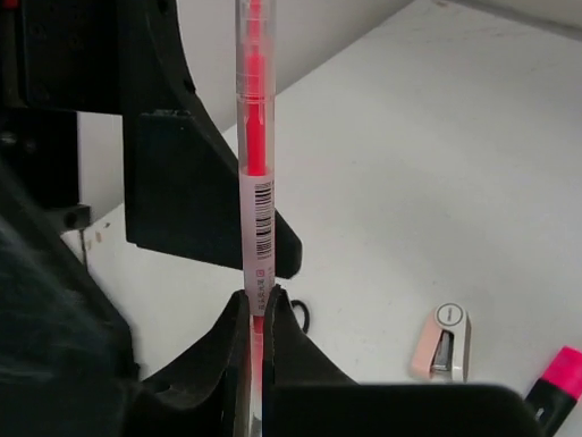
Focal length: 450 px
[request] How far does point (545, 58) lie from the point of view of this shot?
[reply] 557 millimeters.
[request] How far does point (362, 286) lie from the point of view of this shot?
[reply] 455 millimeters.
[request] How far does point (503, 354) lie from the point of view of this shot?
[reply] 360 millimeters.
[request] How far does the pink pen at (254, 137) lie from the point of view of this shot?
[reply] 119 millimeters.
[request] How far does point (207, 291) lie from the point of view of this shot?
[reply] 539 millimeters.
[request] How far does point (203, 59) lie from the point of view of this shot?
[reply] 714 millimeters.
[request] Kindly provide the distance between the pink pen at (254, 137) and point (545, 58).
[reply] 567 millimeters.
